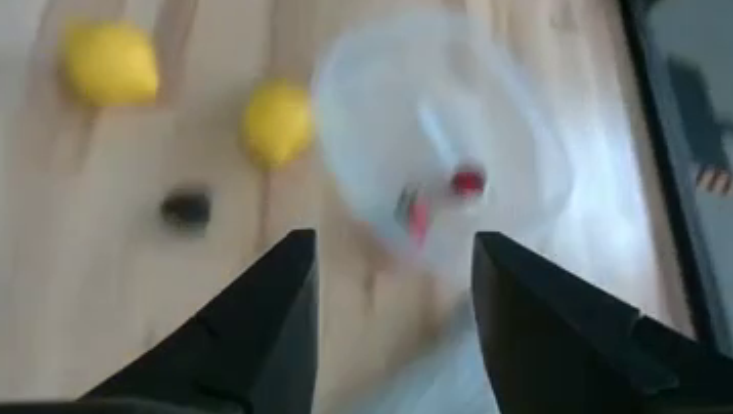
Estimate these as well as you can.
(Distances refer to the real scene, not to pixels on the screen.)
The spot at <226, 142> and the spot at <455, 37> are 7 inches apart.
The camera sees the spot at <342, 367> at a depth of 15 inches.
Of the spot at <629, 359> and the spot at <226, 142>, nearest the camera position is the spot at <629, 359>.
